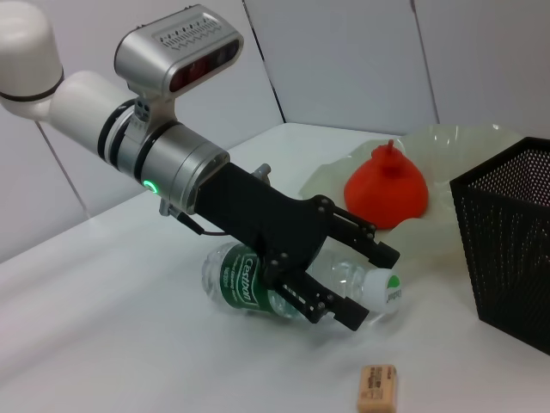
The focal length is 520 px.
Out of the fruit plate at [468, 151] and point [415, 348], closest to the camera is point [415, 348].
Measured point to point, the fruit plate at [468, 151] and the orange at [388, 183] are 4.4 inches apart.
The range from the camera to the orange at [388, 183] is 19.9 inches.
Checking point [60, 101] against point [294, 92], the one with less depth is point [60, 101].
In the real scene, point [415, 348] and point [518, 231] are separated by 4.7 inches, point to point.
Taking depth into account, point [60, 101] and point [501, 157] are 12.3 inches apart.
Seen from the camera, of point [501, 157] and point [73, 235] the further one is point [73, 235].
